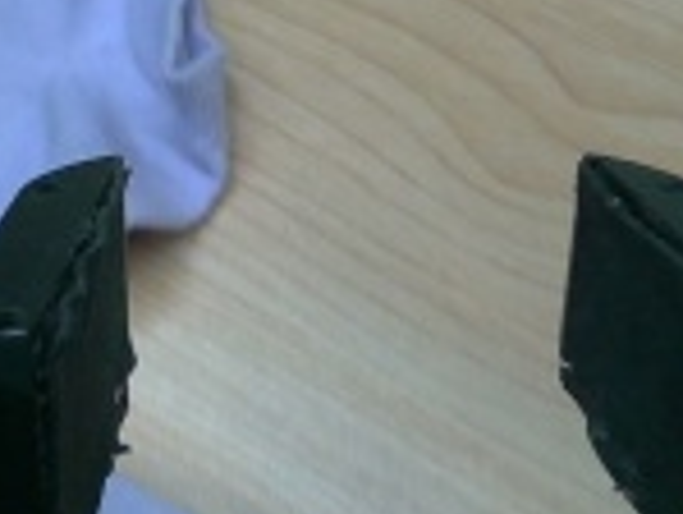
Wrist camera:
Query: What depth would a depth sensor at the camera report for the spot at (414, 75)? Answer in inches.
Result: 8
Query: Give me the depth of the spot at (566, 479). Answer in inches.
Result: 6
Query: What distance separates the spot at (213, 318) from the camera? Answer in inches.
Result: 7
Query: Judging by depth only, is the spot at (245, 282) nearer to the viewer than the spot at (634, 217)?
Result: nope
